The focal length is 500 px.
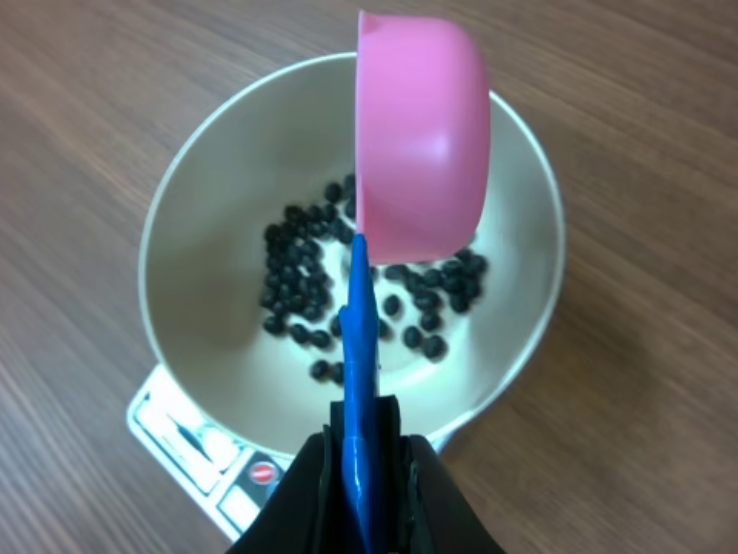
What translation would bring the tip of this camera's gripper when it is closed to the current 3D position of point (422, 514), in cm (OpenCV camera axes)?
(0.7, -0.4, -3.0)

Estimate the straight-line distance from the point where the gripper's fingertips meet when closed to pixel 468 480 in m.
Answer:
0.18

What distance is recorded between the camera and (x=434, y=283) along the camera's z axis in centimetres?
23.9

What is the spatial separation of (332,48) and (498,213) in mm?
195

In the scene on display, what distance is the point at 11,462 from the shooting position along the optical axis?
313 mm

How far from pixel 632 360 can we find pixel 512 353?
0.370 ft

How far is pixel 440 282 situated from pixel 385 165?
122 millimetres

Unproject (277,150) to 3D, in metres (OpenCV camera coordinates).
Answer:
(-0.045, -0.063, 0.248)

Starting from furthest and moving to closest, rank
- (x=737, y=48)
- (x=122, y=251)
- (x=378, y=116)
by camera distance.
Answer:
1. (x=122, y=251)
2. (x=737, y=48)
3. (x=378, y=116)

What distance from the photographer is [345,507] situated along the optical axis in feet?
0.25

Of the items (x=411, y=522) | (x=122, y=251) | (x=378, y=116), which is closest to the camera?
(x=411, y=522)

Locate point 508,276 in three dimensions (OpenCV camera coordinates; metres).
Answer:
(0.063, 0.000, 0.224)

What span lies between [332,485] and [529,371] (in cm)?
20.5

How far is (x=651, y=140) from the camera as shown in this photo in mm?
279

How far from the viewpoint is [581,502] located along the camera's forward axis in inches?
9.40

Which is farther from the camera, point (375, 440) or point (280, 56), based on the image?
point (280, 56)

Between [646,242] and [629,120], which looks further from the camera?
[629,120]

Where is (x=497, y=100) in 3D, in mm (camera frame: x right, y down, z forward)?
(49, -67, 190)

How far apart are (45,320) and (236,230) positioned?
18.3cm

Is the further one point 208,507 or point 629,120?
point 629,120

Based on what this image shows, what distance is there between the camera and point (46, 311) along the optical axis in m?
0.34

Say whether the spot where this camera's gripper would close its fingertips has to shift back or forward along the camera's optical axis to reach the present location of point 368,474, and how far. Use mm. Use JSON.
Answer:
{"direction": "back", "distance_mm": 18}

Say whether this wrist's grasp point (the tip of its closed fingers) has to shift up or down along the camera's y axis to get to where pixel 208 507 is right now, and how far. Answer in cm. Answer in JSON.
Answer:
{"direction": "down", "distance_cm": 8.7}

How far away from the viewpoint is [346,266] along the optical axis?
255 millimetres

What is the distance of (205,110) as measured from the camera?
357 mm

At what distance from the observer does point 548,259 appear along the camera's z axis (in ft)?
0.59
